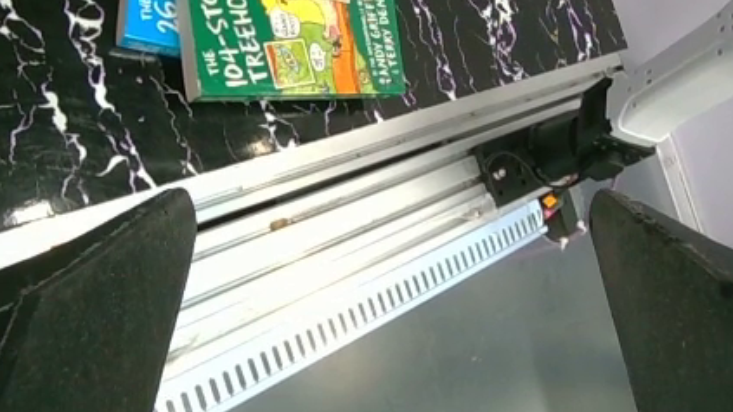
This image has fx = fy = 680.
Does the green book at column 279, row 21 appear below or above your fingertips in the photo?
In the photo, the green book at column 279, row 21 is above the fingertips.
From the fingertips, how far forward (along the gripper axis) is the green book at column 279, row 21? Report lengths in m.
Something like 0.328 m.
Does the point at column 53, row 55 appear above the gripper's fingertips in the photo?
Yes.
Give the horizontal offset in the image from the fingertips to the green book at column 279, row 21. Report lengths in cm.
About 10.4 cm to the left.
